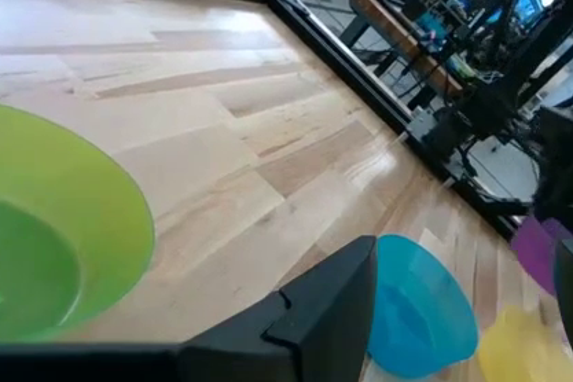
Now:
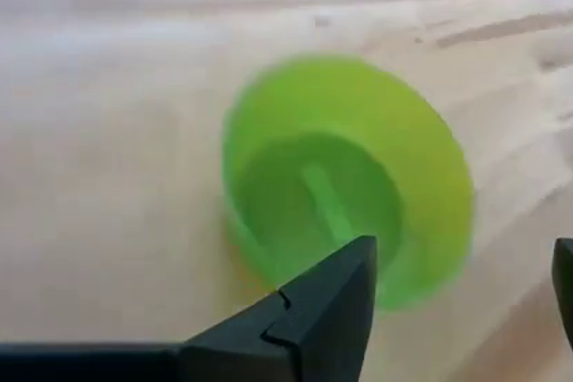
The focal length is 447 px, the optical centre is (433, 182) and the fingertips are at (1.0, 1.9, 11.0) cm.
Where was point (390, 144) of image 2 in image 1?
[47, 193]
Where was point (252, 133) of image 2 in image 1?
out of view
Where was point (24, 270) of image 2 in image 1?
out of view
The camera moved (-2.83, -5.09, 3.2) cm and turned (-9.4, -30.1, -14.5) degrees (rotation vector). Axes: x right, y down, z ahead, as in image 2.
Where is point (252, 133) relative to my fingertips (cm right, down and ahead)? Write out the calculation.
In image 1: out of view, so can't triangulate
Estimated depth: about 20.4 cm
Right of the camera = (x - centre x) * depth / focal length = (252 - 433) * 20.4 / 447 = -8.3 cm
Down from the camera = (y - centre y) * depth / focal length = (133 - 182) * 20.4 / 447 = -2.2 cm
From the fingertips = (right, down, depth) - fingertips = (-8.3, -2.2, 20.4) - (1.0, 1.9, 11.0) = (-9.3, -4.1, 9.4) cm
Is that point where the fingertips would close? no
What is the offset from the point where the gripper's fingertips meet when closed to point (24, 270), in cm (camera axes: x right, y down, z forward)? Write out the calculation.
In image 1: out of view, so can't triangulate
Estimated depth: about 15.3 cm
Right of the camera: about -14.2 cm
Down from the camera: about 3.0 cm
From the fingertips = (right, down, depth) - fingertips = (-14.2, 3.0, 15.3) - (1.0, 1.9, 11.0) = (-15.2, 1.1, 4.3) cm
Is that point where the fingertips would close? no
